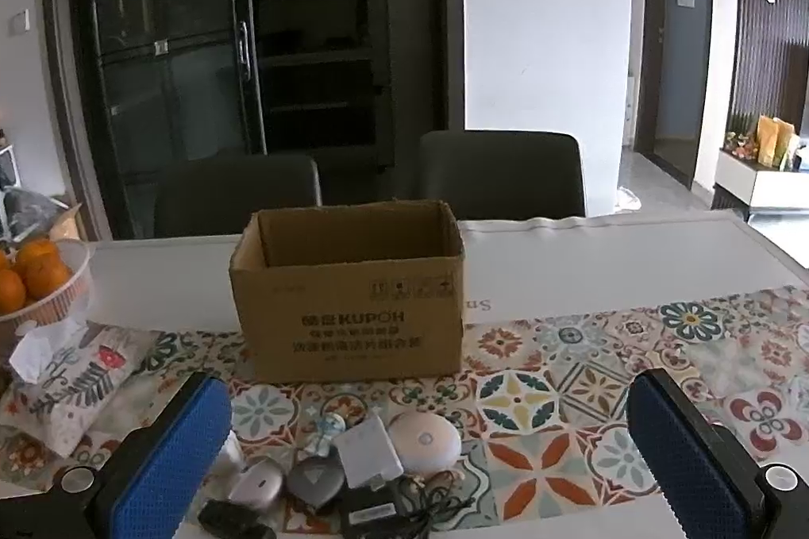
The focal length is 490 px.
- Because of the grey mouse at (259, 487), which side of the frame is the safe lane, right or left?
- Right
- To look directly at the grey mouse at (259, 487), should a person facing the camera head-on turn right or left?
- Right
